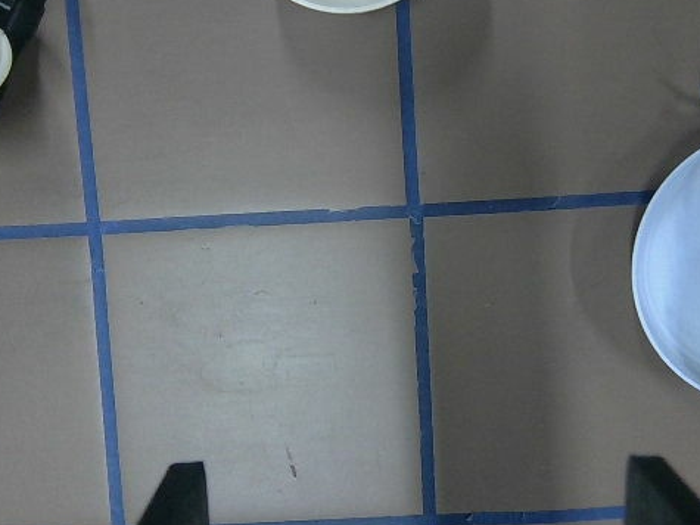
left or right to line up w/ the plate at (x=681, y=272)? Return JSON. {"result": "right"}
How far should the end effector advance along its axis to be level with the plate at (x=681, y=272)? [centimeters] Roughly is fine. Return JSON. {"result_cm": 35}
